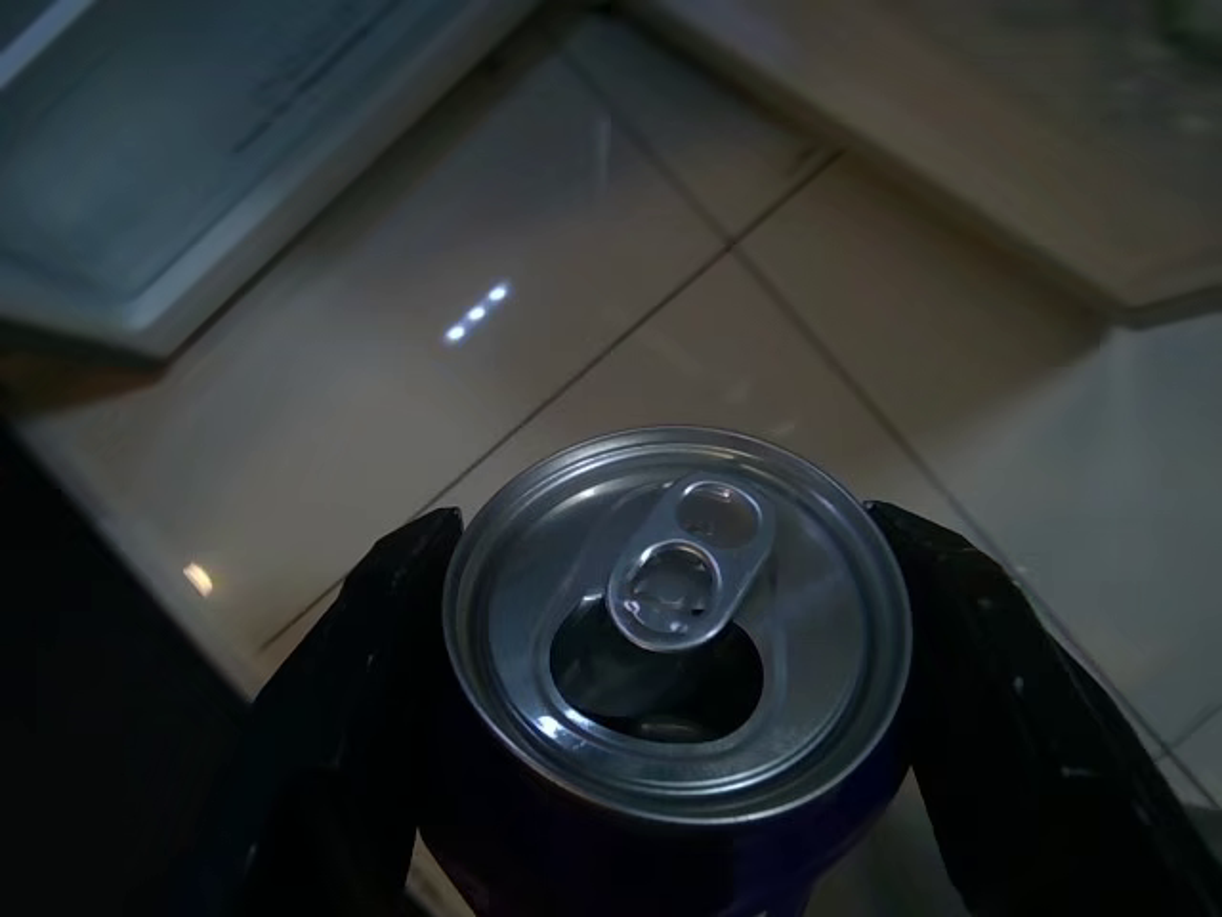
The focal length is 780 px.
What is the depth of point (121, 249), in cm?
58.3
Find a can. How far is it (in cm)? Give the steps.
Location: (697, 660)
Edges: (451, 665), (905, 681)
Size in the image = √((905 − 451)² + (681 − 665)²) = 454 px
Physical size ≈ 4.4 cm
Depth = focal length × physical size ÷ size in the image = 780 × 4.4 ÷ 454 = 7.6 cm
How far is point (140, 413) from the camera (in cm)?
69.2
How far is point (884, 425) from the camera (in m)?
0.69
